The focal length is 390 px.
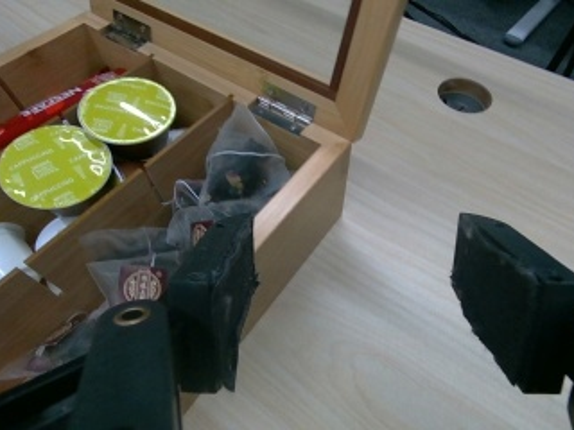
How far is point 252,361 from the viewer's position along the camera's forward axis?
22.5 cm

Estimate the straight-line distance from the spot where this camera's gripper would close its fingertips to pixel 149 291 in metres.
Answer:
0.105

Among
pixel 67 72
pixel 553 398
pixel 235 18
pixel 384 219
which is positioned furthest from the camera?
pixel 235 18

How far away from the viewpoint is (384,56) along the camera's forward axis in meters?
0.192

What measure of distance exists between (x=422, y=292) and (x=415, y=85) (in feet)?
0.687

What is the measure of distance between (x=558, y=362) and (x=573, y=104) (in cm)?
36.7

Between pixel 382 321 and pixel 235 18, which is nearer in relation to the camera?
pixel 382 321

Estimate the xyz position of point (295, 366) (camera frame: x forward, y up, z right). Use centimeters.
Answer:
(22.2, -8.6, 0.5)

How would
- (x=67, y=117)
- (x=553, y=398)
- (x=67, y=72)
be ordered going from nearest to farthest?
(x=553, y=398) < (x=67, y=117) < (x=67, y=72)

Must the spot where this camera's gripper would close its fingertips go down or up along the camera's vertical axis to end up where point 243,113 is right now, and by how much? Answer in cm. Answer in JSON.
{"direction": "up", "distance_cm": 6.2}

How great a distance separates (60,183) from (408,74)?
0.998ft

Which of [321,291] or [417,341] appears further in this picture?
[321,291]

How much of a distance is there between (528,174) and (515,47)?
1.452 metres

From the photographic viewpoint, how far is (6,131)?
25.1 centimetres

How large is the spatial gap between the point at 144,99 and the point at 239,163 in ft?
0.254

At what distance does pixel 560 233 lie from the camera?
10.30 inches

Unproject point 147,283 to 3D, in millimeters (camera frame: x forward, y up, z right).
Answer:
(177, -30, -61)

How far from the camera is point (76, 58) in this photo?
29.6 centimetres

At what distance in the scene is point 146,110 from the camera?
0.238m

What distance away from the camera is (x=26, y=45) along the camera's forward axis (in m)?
0.274

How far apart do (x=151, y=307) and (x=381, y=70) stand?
17.4cm

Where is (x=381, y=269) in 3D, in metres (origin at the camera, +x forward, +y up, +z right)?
(0.253, -0.036, 0.062)

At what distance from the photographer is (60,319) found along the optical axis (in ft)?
0.706

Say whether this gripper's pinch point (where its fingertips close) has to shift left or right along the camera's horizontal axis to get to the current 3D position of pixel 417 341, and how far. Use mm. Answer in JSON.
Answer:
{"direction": "right", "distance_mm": 59}

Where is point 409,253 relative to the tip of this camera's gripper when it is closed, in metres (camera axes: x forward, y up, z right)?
(0.148, -0.020, 0.065)

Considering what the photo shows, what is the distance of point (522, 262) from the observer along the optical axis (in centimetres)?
7.0

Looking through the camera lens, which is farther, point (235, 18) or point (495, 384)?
point (235, 18)
